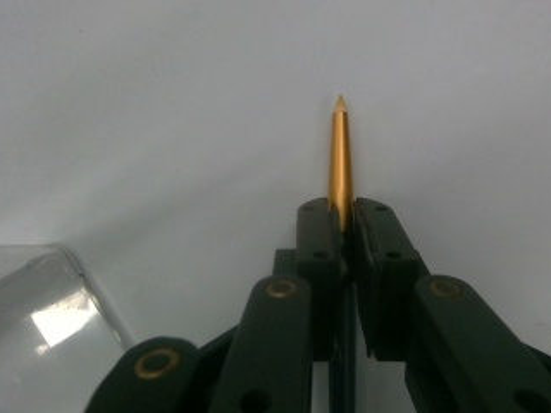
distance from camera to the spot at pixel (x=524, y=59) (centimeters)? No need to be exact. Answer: About 11 cm from the camera.
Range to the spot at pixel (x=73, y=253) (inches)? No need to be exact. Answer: About 4 in from the camera.
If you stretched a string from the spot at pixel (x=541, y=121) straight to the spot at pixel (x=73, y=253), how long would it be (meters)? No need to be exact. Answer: ~0.15 m
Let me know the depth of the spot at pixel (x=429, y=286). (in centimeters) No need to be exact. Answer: 7 cm or so.
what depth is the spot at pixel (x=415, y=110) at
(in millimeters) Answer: I'd say 113 mm.
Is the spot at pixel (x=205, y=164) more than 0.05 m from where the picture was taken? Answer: yes
